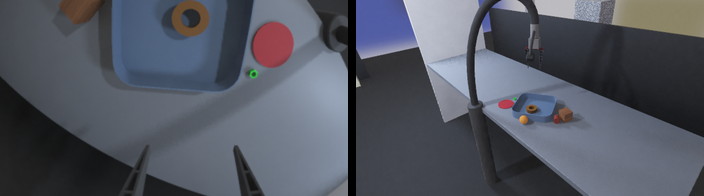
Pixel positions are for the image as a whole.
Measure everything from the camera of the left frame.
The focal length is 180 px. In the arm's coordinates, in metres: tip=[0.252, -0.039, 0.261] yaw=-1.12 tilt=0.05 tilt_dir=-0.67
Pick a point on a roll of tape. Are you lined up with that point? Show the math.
Roll of tape: pixel (196, 28)
Going straight down, the gripper lands at: (186, 58)
Error right in the picture ~ 0.015 m
Error up in the picture ~ 0.057 m
Picture right, in the arm's axes = (cos(yaw), sin(yaw)) = (cos(-1.12), sin(-1.12)) = (0.436, -0.900)
Picture up, in the arm's axes = (-sin(yaw), cos(yaw)) = (0.900, 0.436)
Move = error right * picture right + error up * picture up = 0.015 * (0.436, -0.900) + 0.057 * (0.900, 0.436) = (0.058, 0.011) m
New position = tip + move = (0.252, -0.039) + (0.058, 0.011) = (0.310, -0.028) m
Distance to move = sqrt(0.058**2 + 0.011**2) = 0.059 m
Lined up (within 0.02 m)? 0.059 >= 0.02, so no
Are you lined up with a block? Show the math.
Block: pixel (81, 3)
Going straight down, the gripper lands at: (186, 58)
Error right in the picture ~ -0.168 m
Error up in the picture ~ 0.116 m
Picture right, in the arm's axes = (cos(yaw), sin(yaw)) = (cos(-1.12), sin(-1.12)) = (0.436, -0.900)
Picture up, in the arm's axes = (-sin(yaw), cos(yaw)) = (0.900, 0.436)
Move = error right * picture right + error up * picture up = -0.168 * (0.436, -0.900) + 0.116 * (0.900, 0.436) = (0.031, 0.202) m
New position = tip + move = (0.252, -0.039) + (0.031, 0.202) = (0.283, 0.163) m
Distance to move = sqrt(0.031**2 + 0.202**2) = 0.204 m
Lined up (within 0.02 m)? 0.204 >= 0.02, so no
